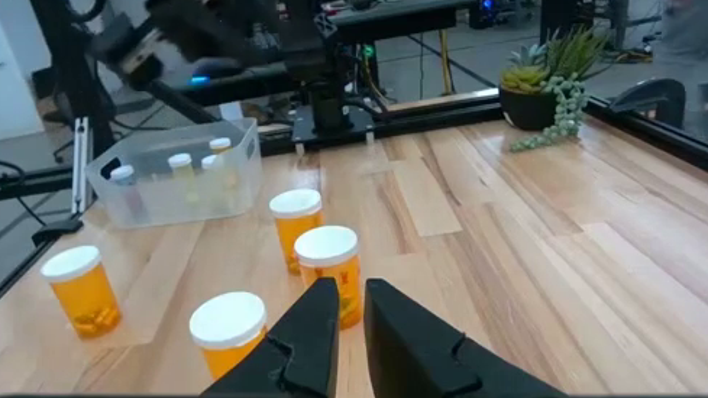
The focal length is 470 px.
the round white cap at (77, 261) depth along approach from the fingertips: 9.7 in
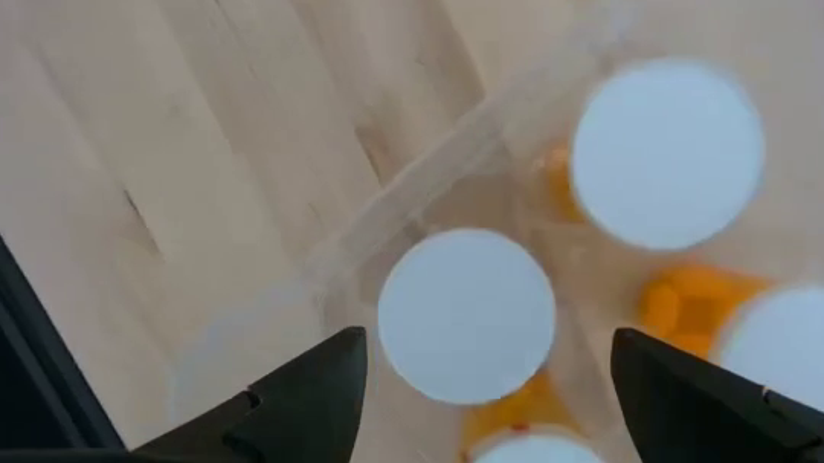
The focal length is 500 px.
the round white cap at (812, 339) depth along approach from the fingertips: 0.7 in
